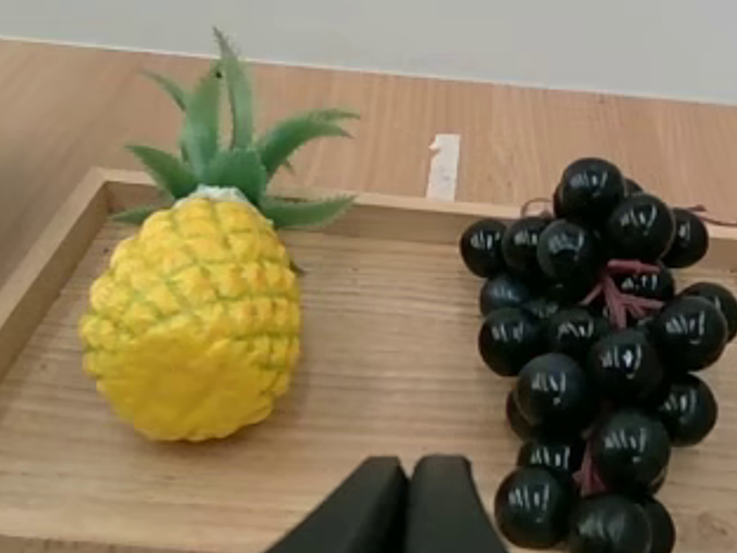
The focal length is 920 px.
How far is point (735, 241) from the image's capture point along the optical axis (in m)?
0.327

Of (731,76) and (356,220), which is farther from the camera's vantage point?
(731,76)

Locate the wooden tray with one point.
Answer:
(114, 551)

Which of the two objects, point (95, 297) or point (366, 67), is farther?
point (366, 67)

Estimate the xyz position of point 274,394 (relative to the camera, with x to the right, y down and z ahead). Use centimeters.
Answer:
(-2.5, 3.2, 25.7)

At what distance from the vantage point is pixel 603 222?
10.70 inches

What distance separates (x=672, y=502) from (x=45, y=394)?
18.7 centimetres

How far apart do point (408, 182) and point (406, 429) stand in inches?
5.91

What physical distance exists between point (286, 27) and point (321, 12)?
0.067ft

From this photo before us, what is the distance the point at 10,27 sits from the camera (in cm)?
49.5

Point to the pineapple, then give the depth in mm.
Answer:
[194, 316], 237 mm

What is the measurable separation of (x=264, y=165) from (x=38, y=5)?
0.244 meters

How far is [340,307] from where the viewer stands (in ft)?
1.047

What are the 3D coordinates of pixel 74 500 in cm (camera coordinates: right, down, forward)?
(-7.7, 5.9, 25.9)

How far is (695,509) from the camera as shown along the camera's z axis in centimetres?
25.0

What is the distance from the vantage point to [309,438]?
0.274 meters

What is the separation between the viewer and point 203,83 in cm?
30.2

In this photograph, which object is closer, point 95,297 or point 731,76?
point 95,297

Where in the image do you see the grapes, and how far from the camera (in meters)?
(601, 358), 0.238 meters

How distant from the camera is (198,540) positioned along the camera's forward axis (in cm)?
23.1
